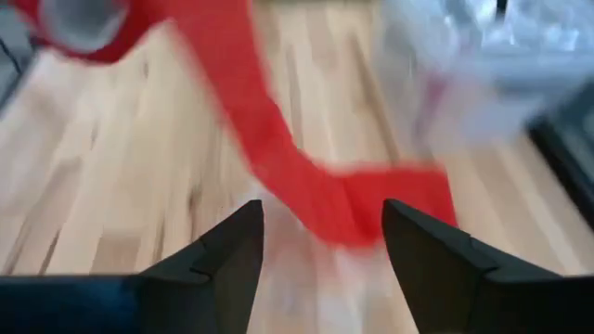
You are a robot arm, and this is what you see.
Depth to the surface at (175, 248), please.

Around 30.0 cm.

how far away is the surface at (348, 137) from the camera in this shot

Around 39.5 cm.

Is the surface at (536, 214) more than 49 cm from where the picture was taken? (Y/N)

N.

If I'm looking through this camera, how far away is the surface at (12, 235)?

Around 30.6 cm.

